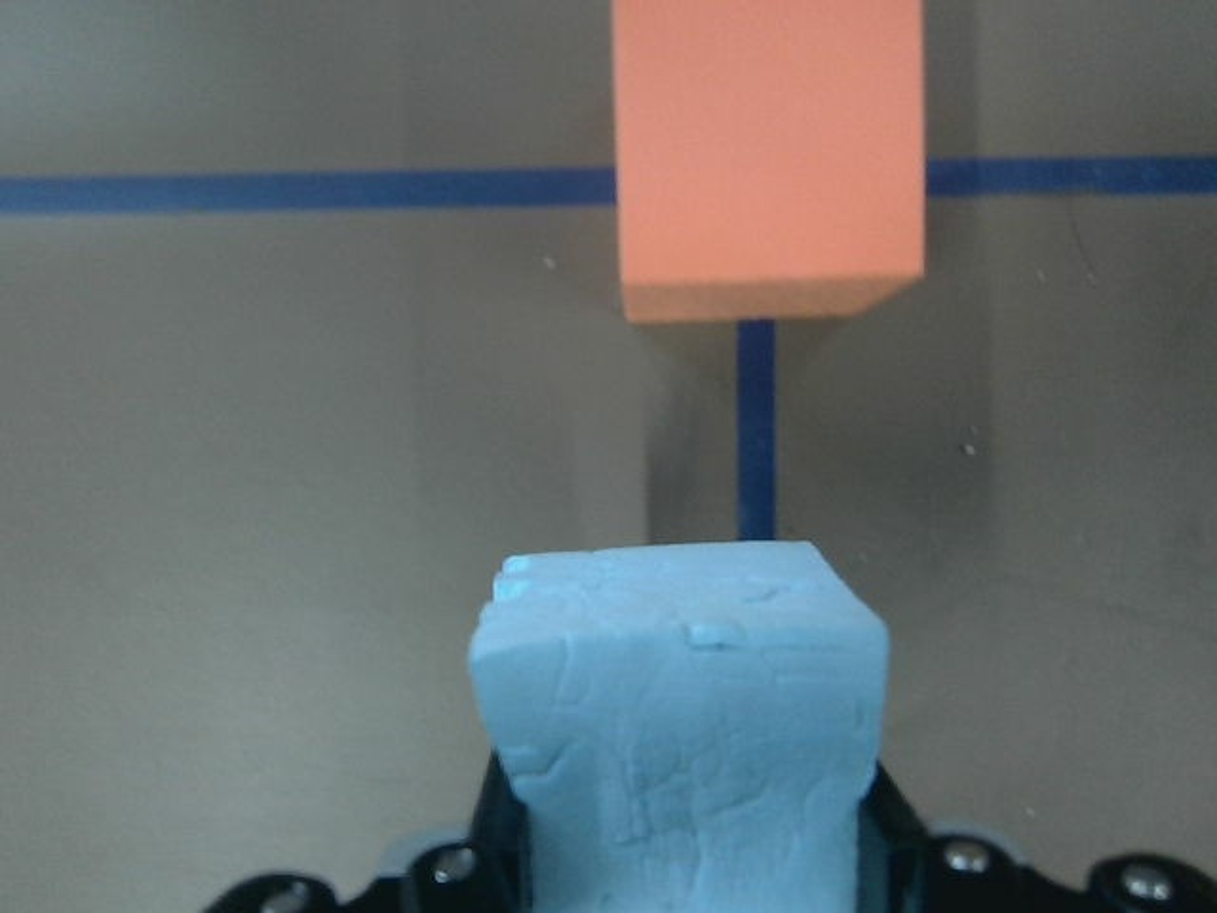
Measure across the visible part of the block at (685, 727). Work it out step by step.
Real size: about 5.7 cm
Edges: (487, 727), (879, 727)
Apparent size = 879 - 487 = 392 px
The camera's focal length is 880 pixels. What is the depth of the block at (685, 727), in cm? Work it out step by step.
Distance from the camera = focal length * real size / apparent size = 880 * 5.7 / 392 = 12.8 cm
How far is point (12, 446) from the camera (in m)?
0.236
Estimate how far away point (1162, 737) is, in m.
0.230
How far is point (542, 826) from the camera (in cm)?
13.0
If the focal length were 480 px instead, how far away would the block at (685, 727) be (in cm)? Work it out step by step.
Distance from the camera = focal length * real size / apparent size = 480 * 5.7 / 392 = 7.0 cm
